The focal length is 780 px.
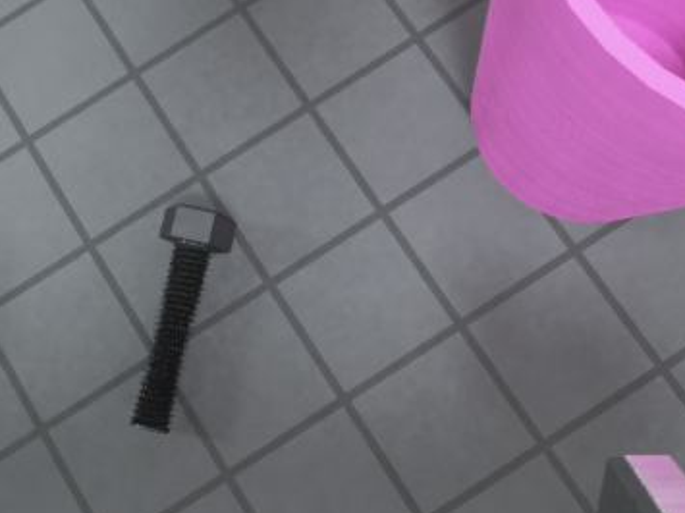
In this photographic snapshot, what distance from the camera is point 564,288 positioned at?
7.73 inches

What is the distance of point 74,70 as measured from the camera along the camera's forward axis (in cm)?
20.0

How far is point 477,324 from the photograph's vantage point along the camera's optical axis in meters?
0.194

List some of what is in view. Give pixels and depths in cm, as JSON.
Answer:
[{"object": "bolt", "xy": [182, 292], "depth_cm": 18.0}]

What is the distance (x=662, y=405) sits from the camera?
0.193 metres

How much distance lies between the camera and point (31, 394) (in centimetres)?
18.7

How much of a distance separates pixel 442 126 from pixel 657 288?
0.209 ft

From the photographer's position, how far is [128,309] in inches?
7.53

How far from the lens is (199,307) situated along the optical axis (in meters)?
0.192

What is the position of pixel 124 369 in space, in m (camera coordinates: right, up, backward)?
(-0.054, -0.028, -0.189)

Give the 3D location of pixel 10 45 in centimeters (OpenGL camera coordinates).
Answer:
(-8.9, 5.7, -20.1)

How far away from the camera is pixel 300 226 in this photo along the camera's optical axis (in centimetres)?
19.6
